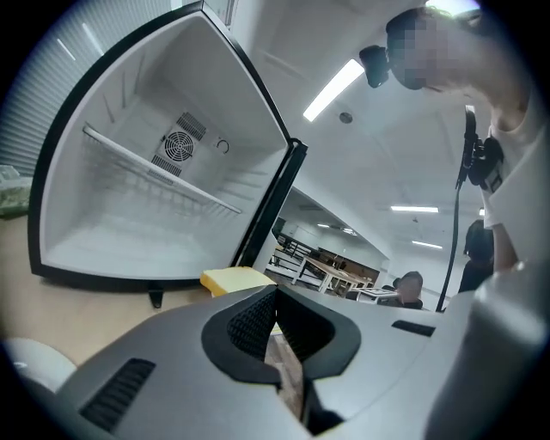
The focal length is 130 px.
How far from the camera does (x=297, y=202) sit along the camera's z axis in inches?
182.65

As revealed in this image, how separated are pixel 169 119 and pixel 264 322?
0.462m

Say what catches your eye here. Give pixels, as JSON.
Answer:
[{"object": "fridge", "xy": [155, 171]}, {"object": "yellow food", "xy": [236, 278]}]

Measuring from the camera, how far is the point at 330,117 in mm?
2117

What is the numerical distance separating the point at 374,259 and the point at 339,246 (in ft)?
5.406

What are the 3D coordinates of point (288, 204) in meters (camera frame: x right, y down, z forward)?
(0.495, -0.676, 4.625)

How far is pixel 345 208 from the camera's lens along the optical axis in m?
3.684

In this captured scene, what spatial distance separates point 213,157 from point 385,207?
4.907m

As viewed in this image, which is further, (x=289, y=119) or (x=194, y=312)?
(x=289, y=119)

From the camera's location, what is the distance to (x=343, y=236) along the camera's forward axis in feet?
15.672

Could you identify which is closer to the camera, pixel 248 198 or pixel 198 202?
pixel 248 198

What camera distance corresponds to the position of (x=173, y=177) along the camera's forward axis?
7.22 inches

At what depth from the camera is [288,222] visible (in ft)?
15.503

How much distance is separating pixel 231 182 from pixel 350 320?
43.1cm

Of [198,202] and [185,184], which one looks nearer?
[185,184]

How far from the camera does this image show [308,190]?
3.280 metres

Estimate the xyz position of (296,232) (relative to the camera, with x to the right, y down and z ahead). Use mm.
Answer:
(830, 357, 4776)

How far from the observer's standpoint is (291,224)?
4.732 metres
